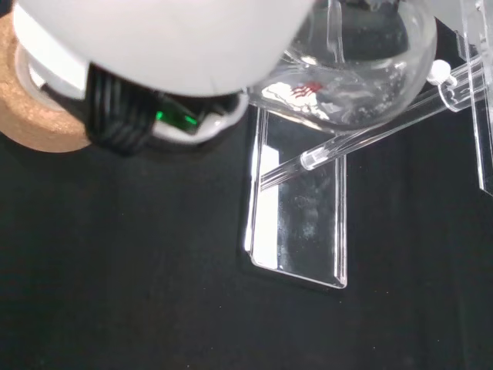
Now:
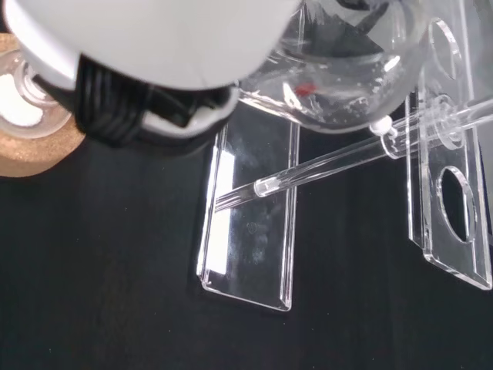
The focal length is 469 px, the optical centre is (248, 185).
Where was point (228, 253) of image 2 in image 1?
[278, 227]
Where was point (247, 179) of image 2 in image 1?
[293, 153]
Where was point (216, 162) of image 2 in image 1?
[259, 136]
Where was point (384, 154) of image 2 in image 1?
[442, 108]
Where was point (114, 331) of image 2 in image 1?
[164, 307]
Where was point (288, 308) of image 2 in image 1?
[343, 285]
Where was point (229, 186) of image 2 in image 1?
[275, 163]
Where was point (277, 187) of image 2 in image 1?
[325, 158]
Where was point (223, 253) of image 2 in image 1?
[274, 229]
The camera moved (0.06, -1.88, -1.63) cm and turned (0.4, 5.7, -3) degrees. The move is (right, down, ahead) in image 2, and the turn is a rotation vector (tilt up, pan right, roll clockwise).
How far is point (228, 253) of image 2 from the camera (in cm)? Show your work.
Match in image 1: (278, 227)
Lens distortion: small
Without the rotation = (278, 227) rotated by (-0.4, -5.7, 3) degrees = (229, 231)
Shift in y = 231 - 253 = -22 px
Pixels from centre = 231 - 185 = 46 px
Depth = (focal length × move down - pixels from centre × move ahead) / shift = (469 × (-1.88) - 46 × (-1.63)) / (-22) = (-881.72 - (-74.98)) / (-22) = -806.74 / (-22) = 36.7 cm
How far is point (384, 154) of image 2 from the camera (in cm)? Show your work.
Match in image 1: (442, 108)
Lens distortion: small
Without the rotation = (442, 108) rotated by (-0.4, -5.7, 3) degrees = (393, 123)
Shift in y = 123 - 154 = -31 px
Pixels from centre = 123 - 185 = -62 px
Depth = (focal length × move down - pixels from centre × move ahead) / shift = (469 × (-1.88) - (-62) × (-1.63)) / (-31) = (-881.72 - 101.06) / (-31) = -982.78 / (-31) = 31.7 cm
